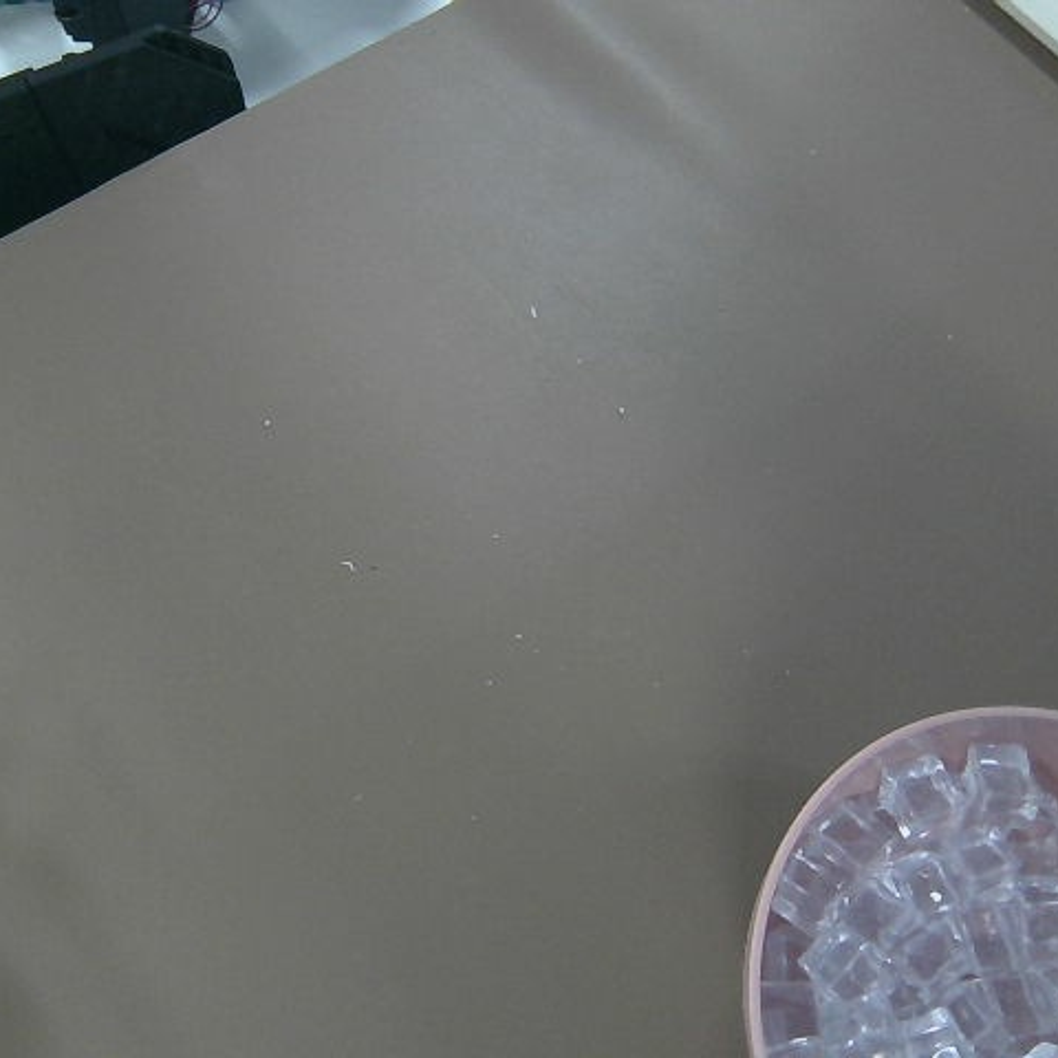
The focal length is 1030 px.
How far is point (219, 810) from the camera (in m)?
0.431
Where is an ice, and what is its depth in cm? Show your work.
Pixel: (920, 792)
Edges: (892, 814), (949, 773)
Span in the image = √((949 - 892)² + (814 - 773)²) = 70 px
Actual span ≈ 2.5 cm
Depth = focal length · actual span / span in the image = 1030 · 2.5 / 70 = 36.8 cm
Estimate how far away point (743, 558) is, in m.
0.477
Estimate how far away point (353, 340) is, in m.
0.519
